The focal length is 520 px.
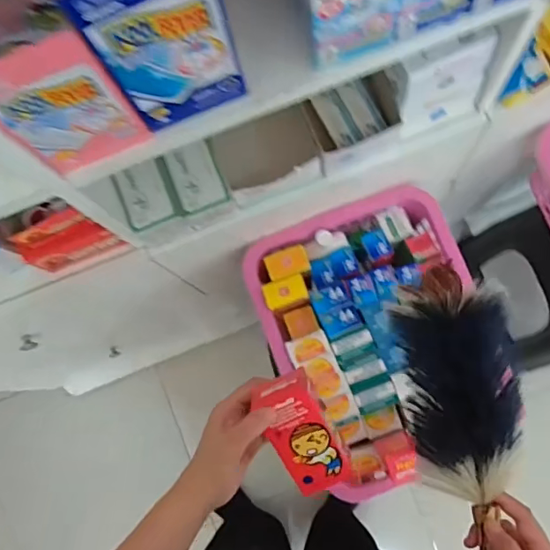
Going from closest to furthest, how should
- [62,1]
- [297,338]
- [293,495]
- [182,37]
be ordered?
1. [62,1]
2. [182,37]
3. [297,338]
4. [293,495]

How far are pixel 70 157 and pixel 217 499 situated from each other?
0.328m

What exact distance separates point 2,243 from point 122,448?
925 millimetres

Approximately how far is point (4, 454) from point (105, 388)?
1.062 feet

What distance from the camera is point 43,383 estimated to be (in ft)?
3.822

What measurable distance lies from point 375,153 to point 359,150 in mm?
31

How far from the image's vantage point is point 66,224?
65.0 cm

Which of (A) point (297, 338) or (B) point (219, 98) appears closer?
(B) point (219, 98)

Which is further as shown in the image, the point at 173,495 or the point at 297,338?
the point at 297,338

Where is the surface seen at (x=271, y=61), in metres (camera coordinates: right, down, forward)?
(-0.001, -0.186, 0.483)

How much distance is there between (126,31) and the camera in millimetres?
385

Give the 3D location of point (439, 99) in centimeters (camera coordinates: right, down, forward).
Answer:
(20.6, -21.4, 64.9)

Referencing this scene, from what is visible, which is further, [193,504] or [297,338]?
[297,338]

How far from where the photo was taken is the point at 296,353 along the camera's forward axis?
2.456 ft

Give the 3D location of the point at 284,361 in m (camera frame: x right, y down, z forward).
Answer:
(0.015, 0.129, 0.741)

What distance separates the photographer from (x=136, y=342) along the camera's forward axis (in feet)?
3.744

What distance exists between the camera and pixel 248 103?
503mm

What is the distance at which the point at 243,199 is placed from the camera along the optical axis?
0.689 metres

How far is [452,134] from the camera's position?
0.740 m

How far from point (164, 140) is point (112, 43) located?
0.439ft

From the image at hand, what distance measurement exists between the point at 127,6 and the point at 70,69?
0.207 feet

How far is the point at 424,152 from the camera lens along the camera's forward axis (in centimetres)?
76.1

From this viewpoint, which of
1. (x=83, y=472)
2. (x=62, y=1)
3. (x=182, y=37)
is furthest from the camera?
(x=83, y=472)
